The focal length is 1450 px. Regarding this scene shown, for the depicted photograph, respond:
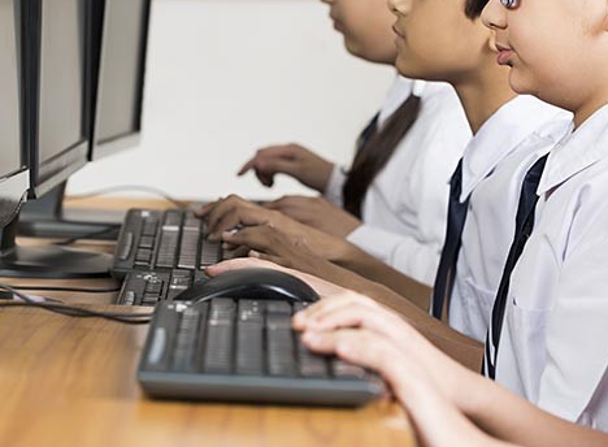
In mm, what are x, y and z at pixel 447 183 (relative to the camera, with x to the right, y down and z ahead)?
(223, -61, 2237)

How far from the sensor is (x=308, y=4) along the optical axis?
3452 mm

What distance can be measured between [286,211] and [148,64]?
1239 millimetres

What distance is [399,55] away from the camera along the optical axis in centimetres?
212

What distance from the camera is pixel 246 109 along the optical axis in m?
3.53

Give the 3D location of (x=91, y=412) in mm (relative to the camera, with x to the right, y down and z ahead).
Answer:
(-142, 127, 986)

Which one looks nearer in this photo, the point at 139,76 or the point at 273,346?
the point at 273,346

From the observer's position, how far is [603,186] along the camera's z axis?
1.39 metres

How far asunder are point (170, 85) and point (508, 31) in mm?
2087

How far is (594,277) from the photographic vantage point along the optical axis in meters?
1.32

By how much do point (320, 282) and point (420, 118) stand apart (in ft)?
3.56

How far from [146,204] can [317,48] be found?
872 millimetres

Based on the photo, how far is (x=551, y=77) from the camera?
147 centimetres

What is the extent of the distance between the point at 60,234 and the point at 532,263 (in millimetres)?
981

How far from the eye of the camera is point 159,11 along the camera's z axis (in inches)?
136

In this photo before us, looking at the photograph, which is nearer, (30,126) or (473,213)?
(30,126)

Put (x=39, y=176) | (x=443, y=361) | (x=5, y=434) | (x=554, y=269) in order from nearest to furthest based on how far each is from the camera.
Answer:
1. (x=5, y=434)
2. (x=443, y=361)
3. (x=554, y=269)
4. (x=39, y=176)

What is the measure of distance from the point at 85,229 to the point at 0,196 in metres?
0.76

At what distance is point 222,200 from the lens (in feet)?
6.98

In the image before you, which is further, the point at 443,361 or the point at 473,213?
the point at 473,213

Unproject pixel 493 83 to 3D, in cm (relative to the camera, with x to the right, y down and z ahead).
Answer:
(27, -20, 203)

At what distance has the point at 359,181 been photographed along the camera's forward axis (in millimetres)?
2579

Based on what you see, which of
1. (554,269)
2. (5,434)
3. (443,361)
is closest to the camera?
(5,434)
